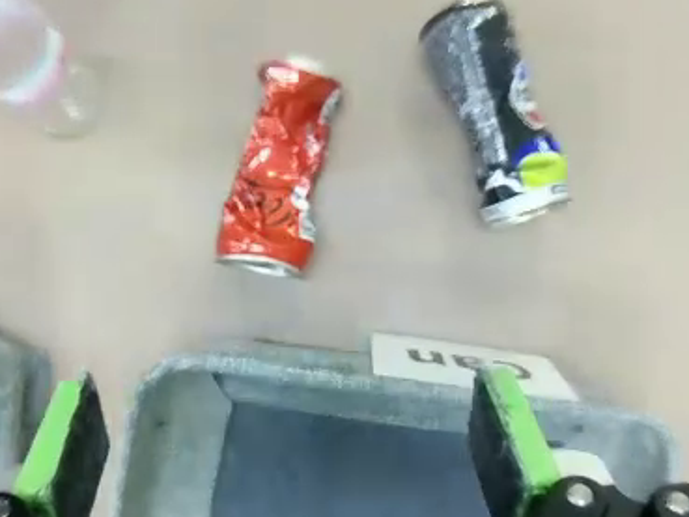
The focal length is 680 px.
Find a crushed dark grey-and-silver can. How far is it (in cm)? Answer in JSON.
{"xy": [469, 43], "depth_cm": 36.7}
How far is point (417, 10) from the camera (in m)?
0.429
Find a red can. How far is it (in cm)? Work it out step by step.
Pixel: (266, 230)
Opposite edges: (241, 158), (318, 172)
Apparent span = √((318 - 241)² + (172 - 158)²) = 78 px
True span ≈ 4.5 cm
Depth = focal length · true span / apparent span = 680 · 4.5 / 78 = 39.2 cm
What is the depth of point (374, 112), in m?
0.419
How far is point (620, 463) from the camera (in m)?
0.343
